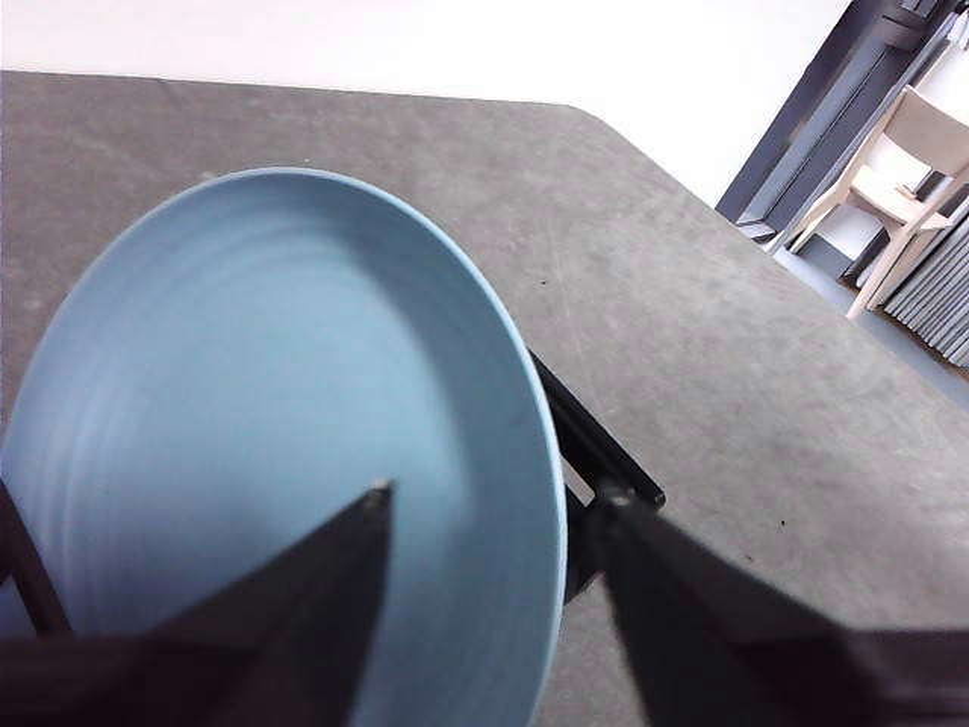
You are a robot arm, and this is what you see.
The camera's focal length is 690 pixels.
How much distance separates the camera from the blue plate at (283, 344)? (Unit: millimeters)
~206 mm

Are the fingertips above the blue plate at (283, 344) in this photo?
no

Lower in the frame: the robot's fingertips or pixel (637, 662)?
pixel (637, 662)

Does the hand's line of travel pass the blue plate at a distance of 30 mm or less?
no

